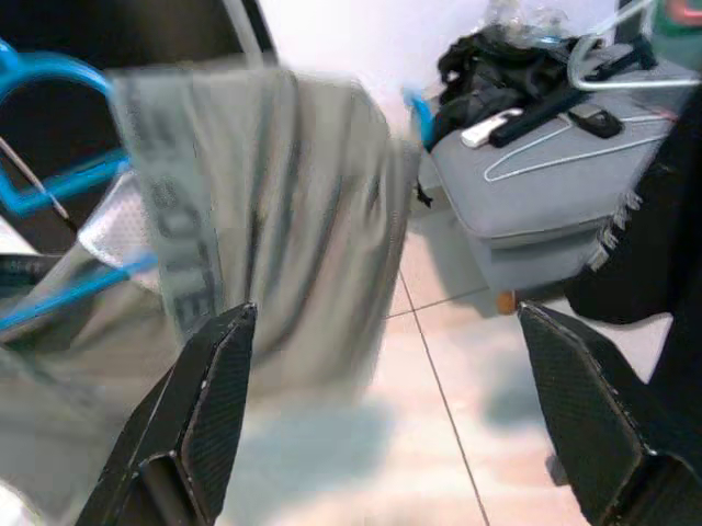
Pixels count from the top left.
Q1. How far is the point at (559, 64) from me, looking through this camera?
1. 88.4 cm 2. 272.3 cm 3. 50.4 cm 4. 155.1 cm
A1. 1

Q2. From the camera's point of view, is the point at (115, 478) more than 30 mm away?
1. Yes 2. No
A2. 1

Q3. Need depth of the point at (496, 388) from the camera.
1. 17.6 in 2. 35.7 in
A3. 2

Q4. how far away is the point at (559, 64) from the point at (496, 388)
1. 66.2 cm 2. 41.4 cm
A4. 1

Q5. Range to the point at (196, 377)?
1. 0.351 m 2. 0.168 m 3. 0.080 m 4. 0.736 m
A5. 3

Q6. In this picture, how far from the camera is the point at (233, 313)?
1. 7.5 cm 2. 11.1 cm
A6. 2

